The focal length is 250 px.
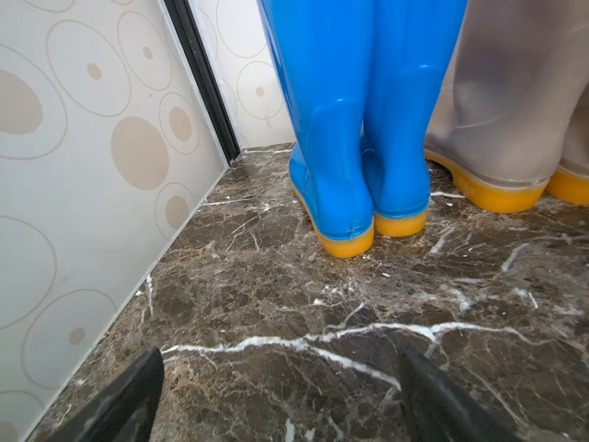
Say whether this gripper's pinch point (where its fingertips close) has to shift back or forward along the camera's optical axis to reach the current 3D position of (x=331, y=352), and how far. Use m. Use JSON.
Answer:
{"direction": "forward", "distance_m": 0.104}

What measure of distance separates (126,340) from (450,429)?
0.943 feet

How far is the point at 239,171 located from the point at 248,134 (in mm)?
143

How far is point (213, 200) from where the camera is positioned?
1.368 feet

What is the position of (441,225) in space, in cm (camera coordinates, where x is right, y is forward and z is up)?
(15.5, 27.2, -0.4)

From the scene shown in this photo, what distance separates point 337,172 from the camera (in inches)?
8.08

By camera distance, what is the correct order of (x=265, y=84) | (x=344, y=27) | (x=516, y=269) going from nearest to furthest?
(x=344, y=27)
(x=516, y=269)
(x=265, y=84)

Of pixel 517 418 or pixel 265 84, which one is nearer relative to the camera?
pixel 517 418

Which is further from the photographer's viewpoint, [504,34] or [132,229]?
[132,229]

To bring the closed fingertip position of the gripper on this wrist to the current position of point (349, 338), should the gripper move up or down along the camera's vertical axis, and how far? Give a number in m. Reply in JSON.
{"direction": "down", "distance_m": 0.039}

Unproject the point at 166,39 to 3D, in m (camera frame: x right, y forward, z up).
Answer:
(-0.233, 0.433, 0.308)

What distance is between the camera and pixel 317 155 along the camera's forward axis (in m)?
0.199

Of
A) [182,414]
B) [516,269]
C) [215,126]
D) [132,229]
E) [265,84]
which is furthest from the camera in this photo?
[215,126]

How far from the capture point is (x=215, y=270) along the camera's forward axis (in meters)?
0.293

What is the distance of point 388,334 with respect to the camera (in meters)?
0.201

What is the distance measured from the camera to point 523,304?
19.8cm

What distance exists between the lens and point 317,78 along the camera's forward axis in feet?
0.501

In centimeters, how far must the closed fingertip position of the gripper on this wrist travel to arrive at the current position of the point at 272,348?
12.7

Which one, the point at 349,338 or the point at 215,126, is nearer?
the point at 349,338

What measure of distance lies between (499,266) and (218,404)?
0.846 feet

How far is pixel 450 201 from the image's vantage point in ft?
0.968

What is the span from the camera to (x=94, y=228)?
0.309 m

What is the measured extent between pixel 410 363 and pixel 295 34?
0.159 metres

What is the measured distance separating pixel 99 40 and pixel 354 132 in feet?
1.241

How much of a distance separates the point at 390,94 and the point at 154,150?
0.378 meters

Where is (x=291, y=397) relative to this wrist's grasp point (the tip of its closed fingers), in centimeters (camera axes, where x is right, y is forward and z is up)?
(0.3, 8.6, -7.1)

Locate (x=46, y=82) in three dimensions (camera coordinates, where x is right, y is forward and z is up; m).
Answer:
(-0.281, 0.261, 0.147)
